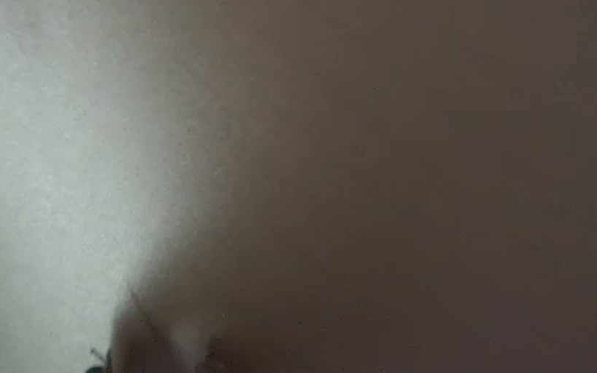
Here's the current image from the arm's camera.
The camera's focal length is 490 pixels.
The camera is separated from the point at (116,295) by 98 mm.
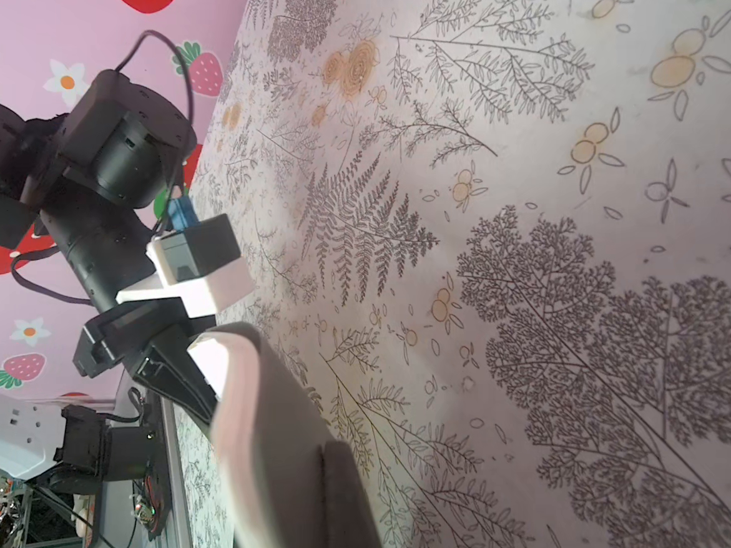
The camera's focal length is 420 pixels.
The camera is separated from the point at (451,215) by 235 mm.
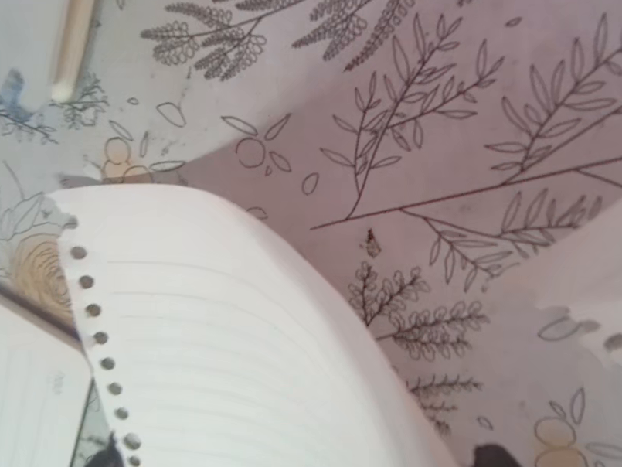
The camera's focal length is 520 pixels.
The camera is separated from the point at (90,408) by 178 mm.
